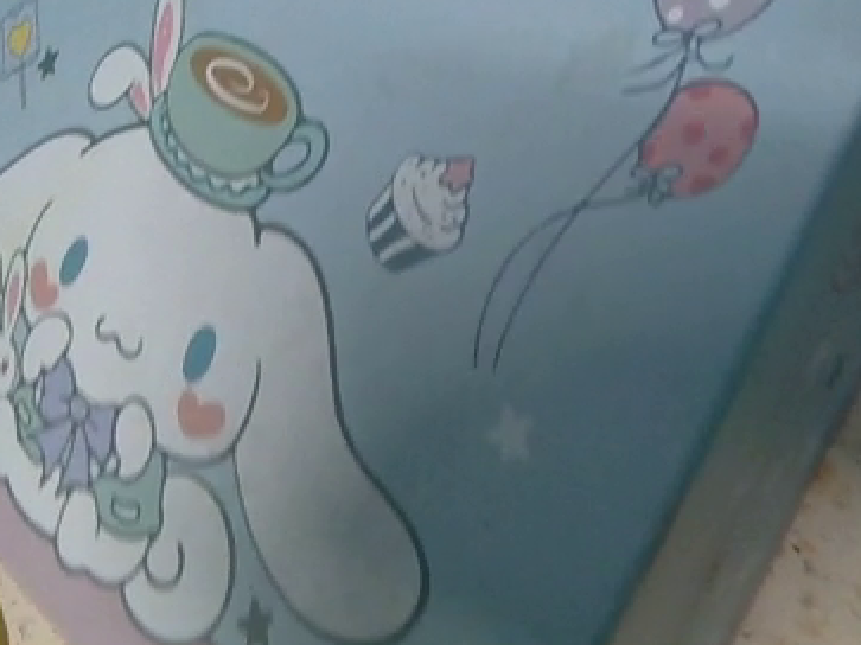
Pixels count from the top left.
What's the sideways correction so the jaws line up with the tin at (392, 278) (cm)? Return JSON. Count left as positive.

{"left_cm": 0.8}

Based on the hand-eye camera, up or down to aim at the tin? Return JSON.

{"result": "up"}

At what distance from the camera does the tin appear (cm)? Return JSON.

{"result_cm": 11.4}

